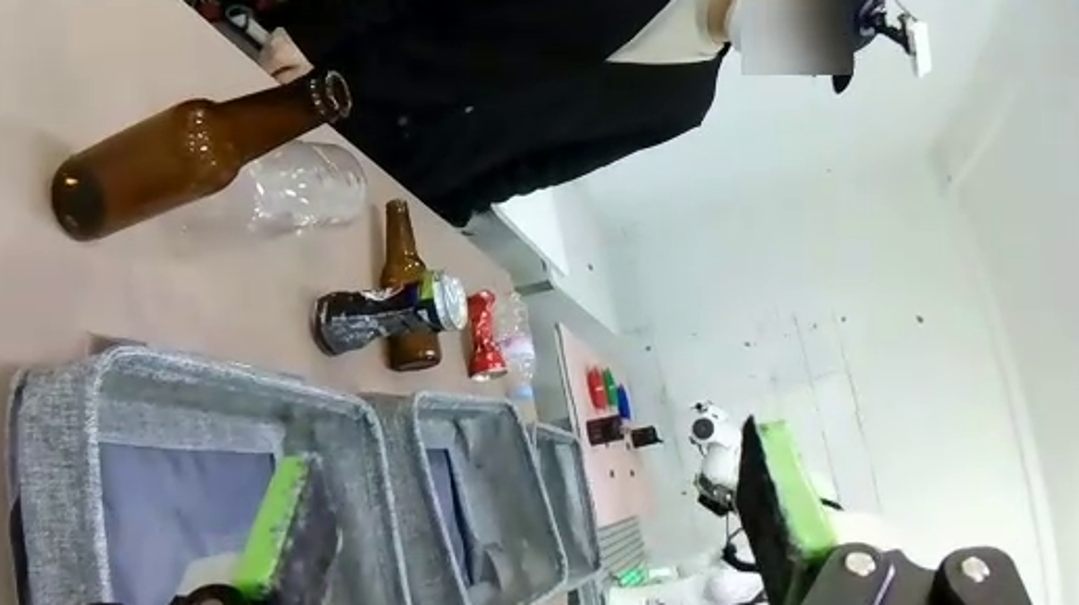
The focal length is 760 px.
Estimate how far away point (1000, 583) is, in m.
0.082
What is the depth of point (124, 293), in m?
0.438
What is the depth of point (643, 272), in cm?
370.2
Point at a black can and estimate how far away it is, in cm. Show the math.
Location: (382, 313)
Edge pixels: (313, 328), (466, 296)
Span in pixels = sqrt((466 - 313)^2 + (328 - 296)^2) = 156 px
Physical span: about 13.9 cm
Depth = focal length * physical span / span in pixels = 760 * 13.9 / 156 = 67.7 cm
